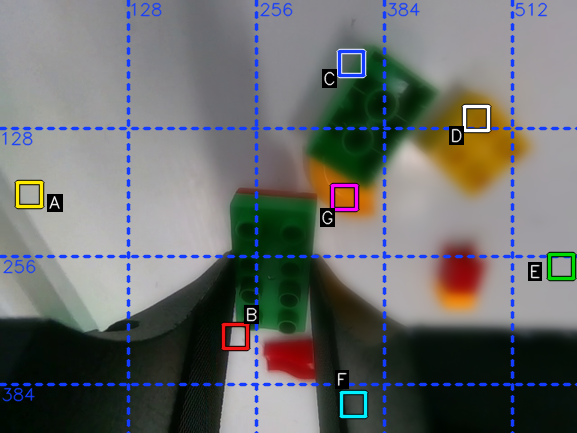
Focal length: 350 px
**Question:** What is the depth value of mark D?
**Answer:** 14.0 cm

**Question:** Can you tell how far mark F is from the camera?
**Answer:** 6.1 cm

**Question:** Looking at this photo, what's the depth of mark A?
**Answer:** 17.8 cm

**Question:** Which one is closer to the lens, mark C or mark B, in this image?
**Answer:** mark C

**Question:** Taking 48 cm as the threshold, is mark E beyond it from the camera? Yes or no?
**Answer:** no

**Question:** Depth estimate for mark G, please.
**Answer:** 17.0 cm

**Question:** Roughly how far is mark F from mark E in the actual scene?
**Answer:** 19.5 cm

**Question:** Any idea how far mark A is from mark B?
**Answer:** 13.8 cm

